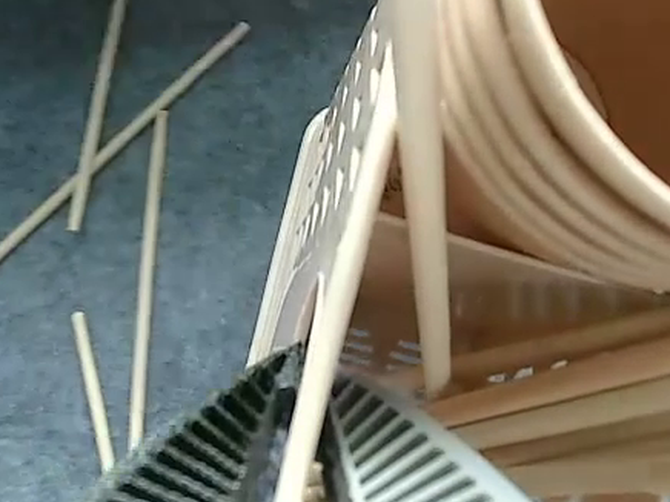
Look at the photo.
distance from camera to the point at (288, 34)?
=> 0.366 metres.
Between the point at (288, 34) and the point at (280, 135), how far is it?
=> 0.057 metres.
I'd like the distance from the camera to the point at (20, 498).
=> 0.306 metres.
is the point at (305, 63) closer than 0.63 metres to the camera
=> Yes.
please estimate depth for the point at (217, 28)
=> 0.363 metres.
